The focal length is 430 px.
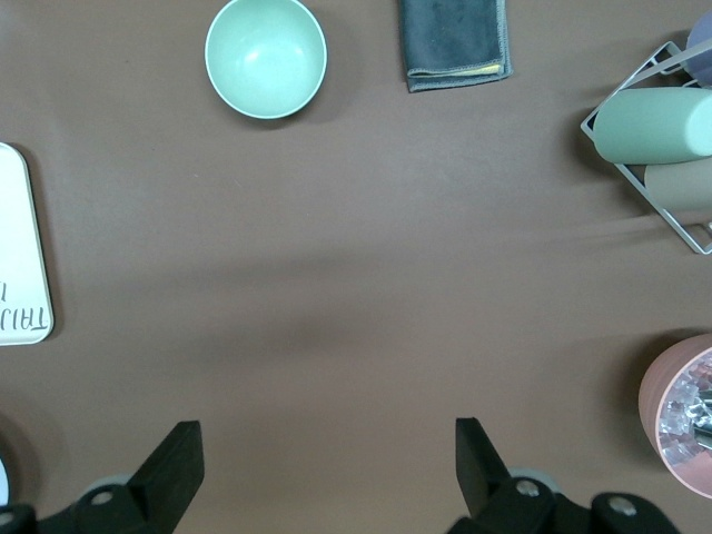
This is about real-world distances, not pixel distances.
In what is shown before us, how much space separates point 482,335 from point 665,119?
306 millimetres

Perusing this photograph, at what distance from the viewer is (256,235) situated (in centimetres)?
55.4

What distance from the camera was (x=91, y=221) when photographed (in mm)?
560

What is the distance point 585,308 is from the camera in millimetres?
550

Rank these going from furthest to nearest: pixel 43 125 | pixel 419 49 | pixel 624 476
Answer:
pixel 624 476
pixel 43 125
pixel 419 49

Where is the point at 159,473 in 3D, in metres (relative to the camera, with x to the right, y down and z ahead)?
(-0.054, 0.056, 0.116)

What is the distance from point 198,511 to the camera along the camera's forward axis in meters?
0.616

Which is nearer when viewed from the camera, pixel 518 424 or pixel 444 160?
pixel 444 160

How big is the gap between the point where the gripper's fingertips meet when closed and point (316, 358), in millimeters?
418

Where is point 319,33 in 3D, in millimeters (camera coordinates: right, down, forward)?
(-43, -261, 475)

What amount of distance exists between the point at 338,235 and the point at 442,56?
0.245 meters

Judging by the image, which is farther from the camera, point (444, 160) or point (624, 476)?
point (624, 476)

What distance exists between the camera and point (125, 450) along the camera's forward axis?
0.607 m

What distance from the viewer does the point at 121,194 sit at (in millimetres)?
553

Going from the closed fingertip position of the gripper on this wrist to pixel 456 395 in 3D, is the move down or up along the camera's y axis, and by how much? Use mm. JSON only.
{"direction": "down", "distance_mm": 110}

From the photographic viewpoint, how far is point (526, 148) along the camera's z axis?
52.4cm

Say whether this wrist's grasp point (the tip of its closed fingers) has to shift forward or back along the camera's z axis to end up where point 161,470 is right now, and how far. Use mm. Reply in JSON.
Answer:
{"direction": "back", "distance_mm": 46}

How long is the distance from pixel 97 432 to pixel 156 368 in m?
0.134

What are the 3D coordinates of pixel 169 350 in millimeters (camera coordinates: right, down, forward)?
(-257, 112, 582)

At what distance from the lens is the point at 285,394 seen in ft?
1.916

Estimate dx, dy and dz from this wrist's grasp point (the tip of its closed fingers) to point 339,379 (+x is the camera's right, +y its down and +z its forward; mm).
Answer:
(-15, 89, 414)

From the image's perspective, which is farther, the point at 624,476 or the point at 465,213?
the point at 624,476

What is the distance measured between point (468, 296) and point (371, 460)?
0.263 metres

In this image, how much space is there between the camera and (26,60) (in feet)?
1.749

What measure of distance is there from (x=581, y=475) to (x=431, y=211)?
0.416m

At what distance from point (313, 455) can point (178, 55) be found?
1.805 ft

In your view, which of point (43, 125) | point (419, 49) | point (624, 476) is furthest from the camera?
point (624, 476)
